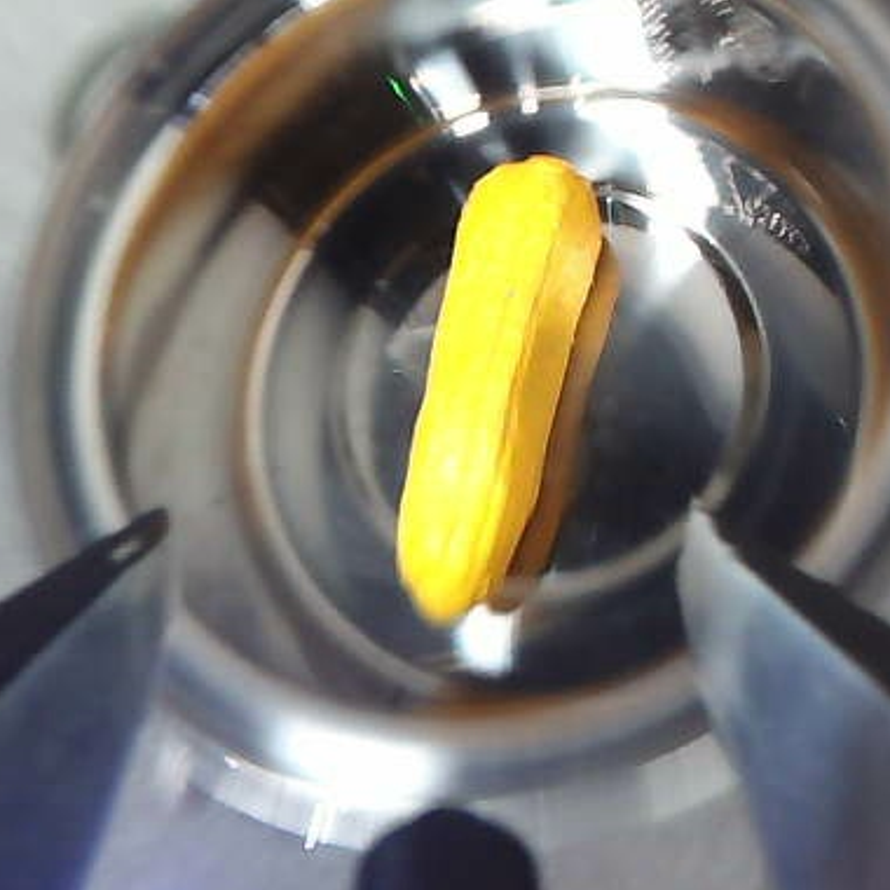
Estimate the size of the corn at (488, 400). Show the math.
Actual size ≈ 13.5 cm
Opposite edges: (433, 622), (549, 158)
Size in pixels = √((549 − 433)² + (622 − 158)²) = 478 px
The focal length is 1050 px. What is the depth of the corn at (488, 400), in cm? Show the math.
Depth = focal length × actual size ÷ size in pixels = 1050 × 13.5 ÷ 478 = 29.7 cm
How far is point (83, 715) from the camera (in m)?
0.095
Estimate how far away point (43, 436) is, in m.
0.277
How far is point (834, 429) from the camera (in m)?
0.279
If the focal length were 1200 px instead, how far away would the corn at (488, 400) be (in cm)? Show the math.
Depth = focal length × actual size ÷ size in pixels = 1200 × 13.5 ÷ 478 = 33.9 cm
